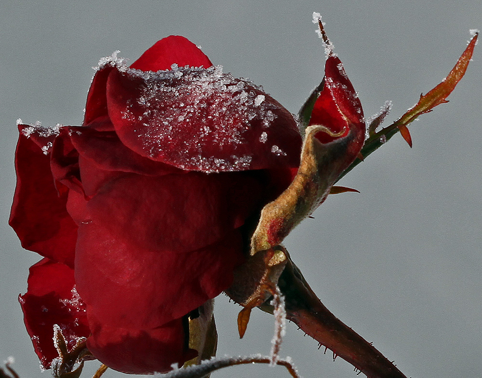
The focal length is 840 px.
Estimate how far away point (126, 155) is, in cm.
13.9
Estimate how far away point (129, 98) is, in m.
0.142
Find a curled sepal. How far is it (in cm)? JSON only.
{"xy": [419, 107], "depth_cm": 15.7}
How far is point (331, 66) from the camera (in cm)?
14.6
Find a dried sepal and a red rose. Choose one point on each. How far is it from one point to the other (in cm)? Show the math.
Dried sepal: at (303, 186), depth ≈ 14.1 cm
Red rose: at (145, 202), depth ≈ 13.9 cm
Offset across the image ≈ 2.6 cm
Depth offset = 14.1 - 13.9 = 0.2 cm
Straight-line distance = √(offset across the image² + depth offset²) = √(2.6² + 0.2²) = 2.6 cm
